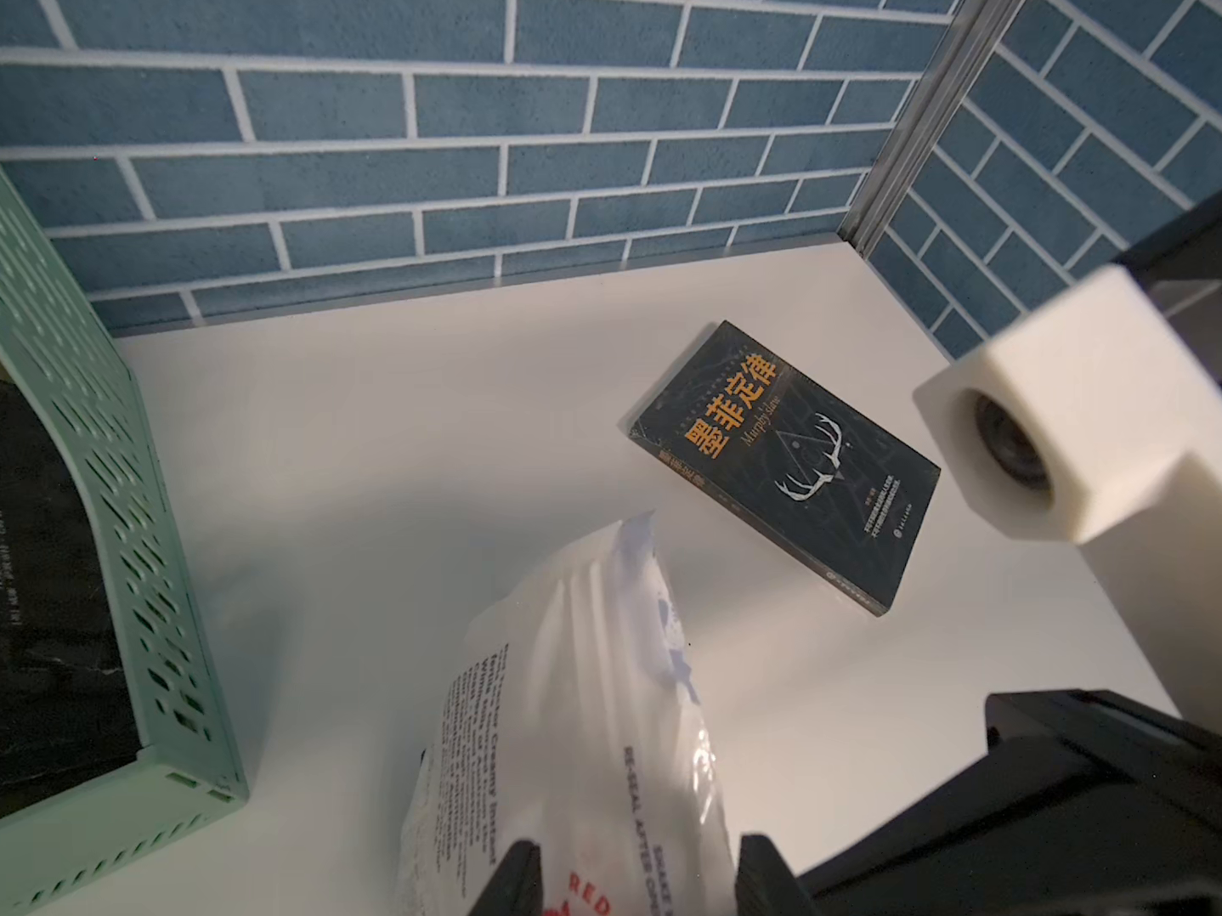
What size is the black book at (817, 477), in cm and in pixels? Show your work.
Physical span ≈ 20.6 cm
Edges: (676, 375), (912, 545)
Apparent span = sqrt((912 - 676)^2 + (545 - 375)^2) = 291 px
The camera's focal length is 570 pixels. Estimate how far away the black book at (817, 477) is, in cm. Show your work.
Depth = focal length * physical span / apparent span = 570 * 20.6 / 291 = 40.4 cm
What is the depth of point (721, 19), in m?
0.39
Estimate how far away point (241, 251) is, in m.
0.36
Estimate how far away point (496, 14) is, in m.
0.32
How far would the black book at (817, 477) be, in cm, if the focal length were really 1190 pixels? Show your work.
Depth = focal length * physical span / apparent span = 1190 * 20.6 / 291 = 84.2 cm
